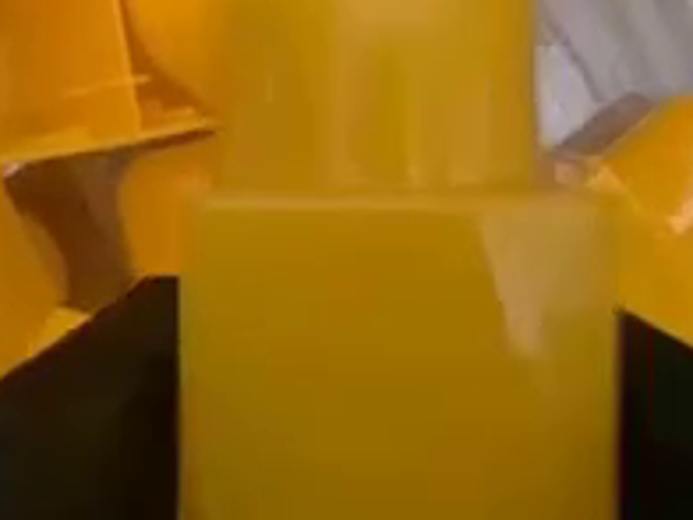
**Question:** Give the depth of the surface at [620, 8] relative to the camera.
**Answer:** 18.7 centimetres from the camera.

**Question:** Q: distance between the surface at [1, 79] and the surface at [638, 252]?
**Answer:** Around 8.2 centimetres.

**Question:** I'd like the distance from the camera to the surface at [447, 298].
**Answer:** Estimated at 8.0 centimetres.

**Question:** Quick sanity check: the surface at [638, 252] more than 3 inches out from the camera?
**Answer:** Yes

